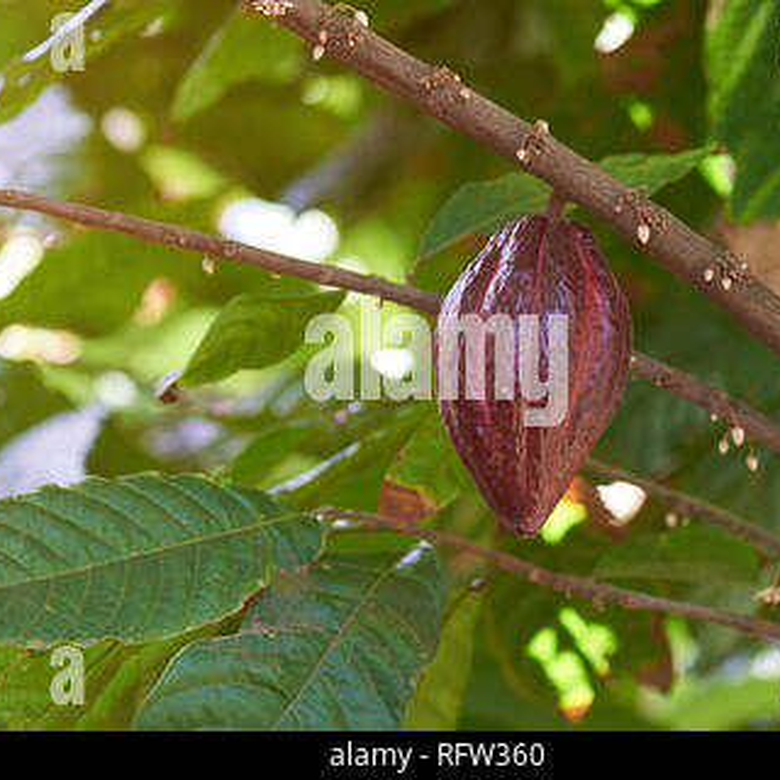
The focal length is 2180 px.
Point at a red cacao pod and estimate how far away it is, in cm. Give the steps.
Pixel: (544, 349)
Endpoints: (513, 530), (549, 215)
Span in the image = √((549 − 513)² + (530 − 215)²) = 317 px
Real span ≈ 13.2 cm
Distance = focal length × real span / span in the image = 2180 × 13.2 / 317 = 90.8 cm
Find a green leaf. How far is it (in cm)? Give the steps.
Pixel: (313, 652)
Endpoints: (137, 725), (442, 595)
Span in the image = √((442 − 137)² + (725 − 595)²) = 332 px
Real span ≈ 14.9 cm
Distance = focal length × real span / span in the image = 2180 × 14.9 / 332 = 97.8 cm
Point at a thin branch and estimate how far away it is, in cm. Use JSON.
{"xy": [644, 600], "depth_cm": 104.4}
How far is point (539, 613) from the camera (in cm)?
135.2
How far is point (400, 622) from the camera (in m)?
1.026
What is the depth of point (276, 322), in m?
1.109
